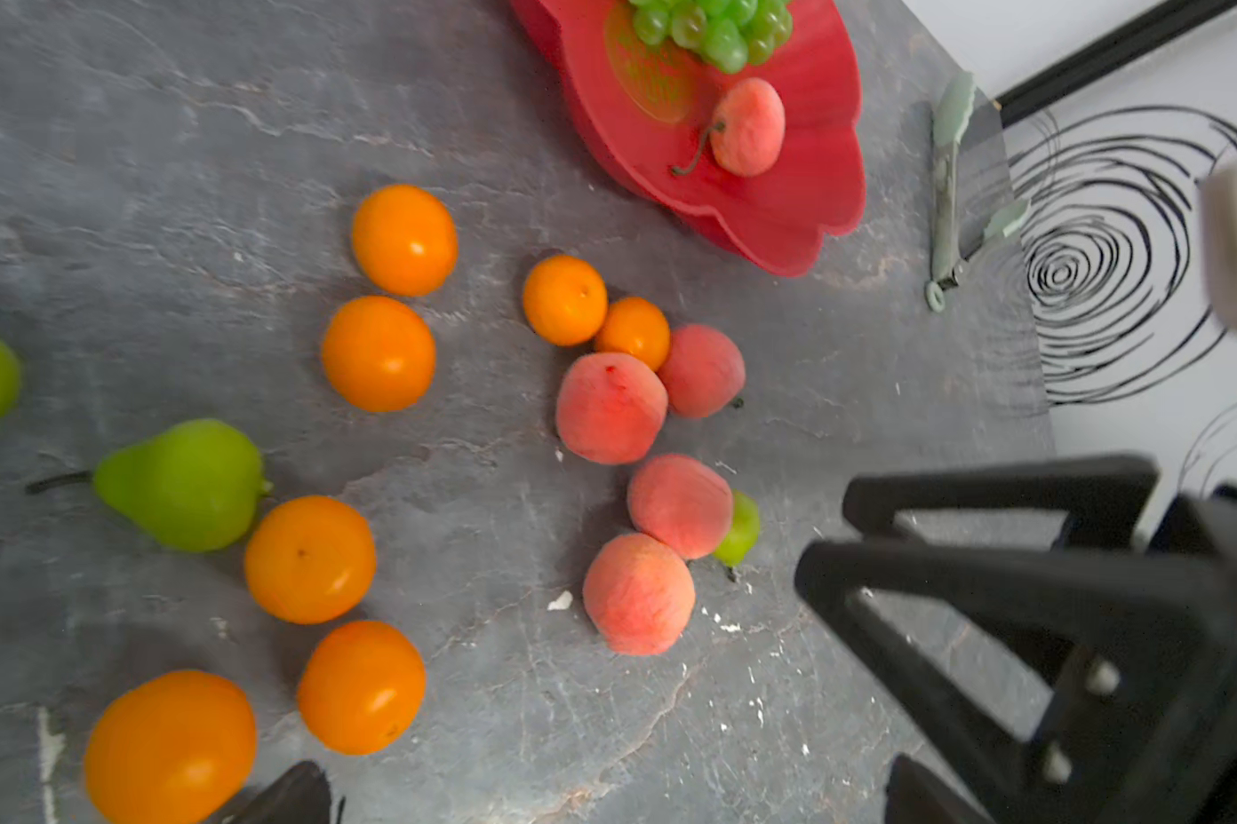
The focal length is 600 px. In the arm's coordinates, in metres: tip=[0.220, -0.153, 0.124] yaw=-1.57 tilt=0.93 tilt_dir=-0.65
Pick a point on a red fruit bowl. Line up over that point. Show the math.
Red fruit bowl: at (642, 96)
Where the gripper would land: (405, 705)
Offset right in the picture ≈ 0.112 m
Offset up in the picture ≈ 0.259 m
Picture right, in the arm's axes = (cos(yaw), sin(yaw)) = (cos(-1.57), sin(-1.57)) = (0.001, -1.000)
Picture up, in the arm's axes = (-sin(yaw), cos(yaw)) = (1.000, 0.001)
Move = offset right * picture right + offset up * picture up = 0.112 * (0.001, -1.000) + 0.259 * (1.000, 0.001) = (0.259, -0.112) m
Target = tip + move = (0.220, -0.153) + (0.259, -0.112) = (0.479, -0.265) m
Distance to move = sqrt(0.259^2 + (-0.112)^2) = 0.282 m
Lined up to begin with (within 0.02 m)? 0.282 >= 0.02, so no
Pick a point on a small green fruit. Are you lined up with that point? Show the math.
Small green fruit: at (186, 485)
Where the gripper would land: (405, 705)
Offset right in the picture ≈ -0.056 m
Offset up in the picture ≈ 0.051 m
Picture right, in the arm's axes = (cos(yaw), sin(yaw)) = (cos(-1.57), sin(-1.57)) = (0.001, -1.000)
Picture up, in the arm's axes = (-sin(yaw), cos(yaw)) = (1.000, 0.001)
Move = offset right * picture right + offset up * picture up = -0.056 * (0.001, -1.000) + 0.051 * (1.000, 0.001) = (0.051, 0.056) m
Target = tip + move = (0.220, -0.153) + (0.051, 0.056) = (0.271, -0.097) m
Distance to move = sqrt(0.051^2 + 0.056^2) = 0.076 m
Lined up (within 0.02 m)? 0.076 >= 0.02, so no
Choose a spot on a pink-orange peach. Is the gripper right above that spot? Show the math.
Pink-orange peach: at (612, 400)
Where the gripper would land: (405, 705)
Offset right in the picture ≈ 0.068 m
Offset up in the picture ≈ 0.092 m
Picture right, in the arm's axes = (cos(yaw), sin(yaw)) = (cos(-1.57), sin(-1.57)) = (0.001, -1.000)
Picture up, in the arm's axes = (-sin(yaw), cos(yaw)) = (1.000, 0.001)
Move = offset right * picture right + offset up * picture up = 0.068 * (0.001, -1.000) + 0.092 * (1.000, 0.001) = (0.092, -0.068) m
Target = tip + move = (0.220, -0.153) + (0.092, -0.068) = (0.312, -0.221) m
Distance to move = sqrt(0.092^2 + (-0.068)^2) = 0.114 m
Lined up (within 0.02 m)? 0.114 >= 0.02, so no
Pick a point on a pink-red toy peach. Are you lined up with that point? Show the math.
Pink-red toy peach: at (636, 591)
Where the gripper would land: (405, 705)
Offset right in the picture ≈ 0.078 m
Offset up in the picture ≈ 0.027 m
Picture right, in the arm's axes = (cos(yaw), sin(yaw)) = (cos(-1.57), sin(-1.57)) = (0.001, -1.000)
Picture up, in the arm's axes = (-sin(yaw), cos(yaw)) = (1.000, 0.001)
Move = offset right * picture right + offset up * picture up = 0.078 * (0.001, -1.000) + 0.027 * (1.000, 0.001) = (0.027, -0.078) m
Target = tip + move = (0.220, -0.153) + (0.027, -0.078) = (0.247, -0.231) m
Distance to move = sqrt(0.027^2 + (-0.078)^2) = 0.083 m
Lined up (within 0.02 m)? 0.083 >= 0.02, so no
